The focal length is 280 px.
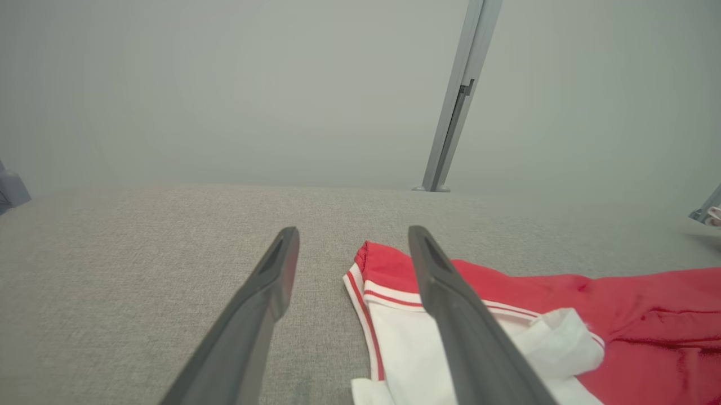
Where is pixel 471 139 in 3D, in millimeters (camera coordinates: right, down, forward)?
(279, -188, 696)

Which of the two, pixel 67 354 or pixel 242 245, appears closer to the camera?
pixel 67 354

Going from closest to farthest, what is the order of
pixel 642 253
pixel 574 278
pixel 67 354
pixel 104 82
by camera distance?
1. pixel 67 354
2. pixel 574 278
3. pixel 642 253
4. pixel 104 82

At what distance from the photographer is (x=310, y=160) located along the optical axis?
0.672 m

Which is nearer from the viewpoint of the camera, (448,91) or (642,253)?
(642,253)

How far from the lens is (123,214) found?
0.940ft

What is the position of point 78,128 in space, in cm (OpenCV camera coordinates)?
(-62.3, -18.5, 57.0)

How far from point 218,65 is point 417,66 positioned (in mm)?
412

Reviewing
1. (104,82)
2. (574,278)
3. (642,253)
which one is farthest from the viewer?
(104,82)

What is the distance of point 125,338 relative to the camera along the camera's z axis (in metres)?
0.166

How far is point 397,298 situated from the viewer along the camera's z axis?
0.653ft

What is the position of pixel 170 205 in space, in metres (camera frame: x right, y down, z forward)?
(-0.220, -0.009, 0.312)

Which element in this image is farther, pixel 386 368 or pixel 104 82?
pixel 104 82

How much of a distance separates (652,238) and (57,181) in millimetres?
1174

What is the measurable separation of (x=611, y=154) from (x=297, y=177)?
34.40 inches

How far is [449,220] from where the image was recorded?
33.5cm

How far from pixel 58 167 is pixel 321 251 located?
2.544 ft

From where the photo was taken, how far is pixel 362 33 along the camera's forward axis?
54.4cm

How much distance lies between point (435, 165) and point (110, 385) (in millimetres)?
701

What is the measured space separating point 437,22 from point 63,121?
824mm

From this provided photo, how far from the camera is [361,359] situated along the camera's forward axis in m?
0.173

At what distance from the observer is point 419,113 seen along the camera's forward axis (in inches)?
25.19

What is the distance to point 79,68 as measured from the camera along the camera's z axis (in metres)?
0.513
